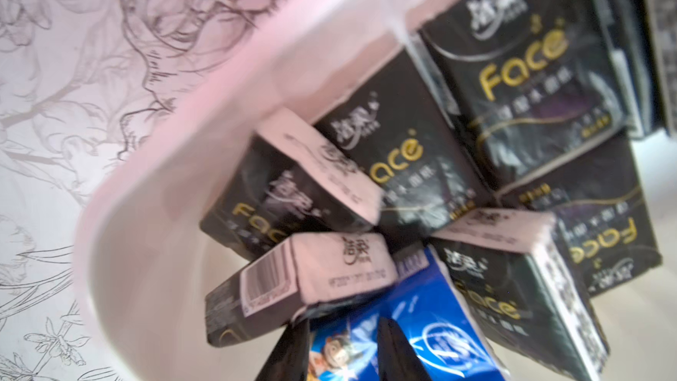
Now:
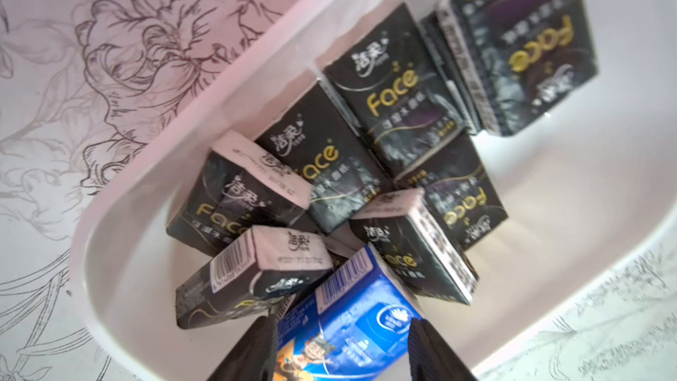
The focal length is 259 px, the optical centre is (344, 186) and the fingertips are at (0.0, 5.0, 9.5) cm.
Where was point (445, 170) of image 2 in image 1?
[582, 188]
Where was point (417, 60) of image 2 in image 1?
[573, 15]
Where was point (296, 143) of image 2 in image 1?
[365, 133]
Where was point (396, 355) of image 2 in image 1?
out of view
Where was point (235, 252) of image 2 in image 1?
[270, 268]
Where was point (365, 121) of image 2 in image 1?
[470, 107]
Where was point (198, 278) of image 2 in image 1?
[227, 291]
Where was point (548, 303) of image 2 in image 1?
out of view
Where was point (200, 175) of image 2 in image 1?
[240, 165]
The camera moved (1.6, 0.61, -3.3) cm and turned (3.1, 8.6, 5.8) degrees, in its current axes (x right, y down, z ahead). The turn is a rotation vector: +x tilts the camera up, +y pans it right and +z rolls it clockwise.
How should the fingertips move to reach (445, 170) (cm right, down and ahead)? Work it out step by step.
Match in image 1: (582, 188)
Lens distortion: small
With the camera's turn undone = (582, 188) rotated by (-3.1, -8.6, -5.8) degrees = (518, 181)
Disparity in x = 518 − 445 = 73 px
Pixels from centre = 518 − 344 = 174 px
Depth = (focal length × move right − pixels from centre × move ahead) ÷ disparity = (259 × 1.6 − 174 × (-3.3)) ÷ 73 = (414.4 − (-574.2)) ÷ 73 = 988.6 ÷ 73 = 13.5 cm
Right of the camera = (x − centre x) × depth ÷ focal length = (445 − 344) × 13.5 ÷ 259 = 5.3 cm
Down from the camera = (y − centre y) × depth ÷ focal length = (170 − 186) × 13.5 ÷ 259 = -0.8 cm
From the fingertips = (right, down, depth) − fingertips = (5.3, -0.8, 13.5) − (0.0, 5.0, 9.5) = (5.3, -5.8, 4.0) cm
Would the fingertips close on that exact spot? no
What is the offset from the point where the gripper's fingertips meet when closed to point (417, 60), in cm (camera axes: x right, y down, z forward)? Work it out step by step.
Match in image 1: (573, 15)
Lens distortion: small
With the camera's turn undone = (573, 15) rotated by (-3.1, -8.6, -5.8) degrees = (491, 33)
Disparity in x = 491 − 417 = 74 px
Pixels from centre = 491 − 344 = 147 px
Depth = (focal length × move right − pixels from centre × move ahead) ÷ disparity = (259 × 1.6 − 147 × (-3.3)) ÷ 74 = (414.4 − (-485.1)) ÷ 74 = 899.5 ÷ 74 = 12.2 cm
Right of the camera ≈ 3.5 cm
Down from the camera ≈ -5.5 cm
From the fingertips = (right, down, depth) − fingertips = (3.5, -5.5, 12.2) − (0.0, 5.0, 9.5) = (3.5, -10.5, 2.7) cm
Would the fingertips close on that exact spot? no
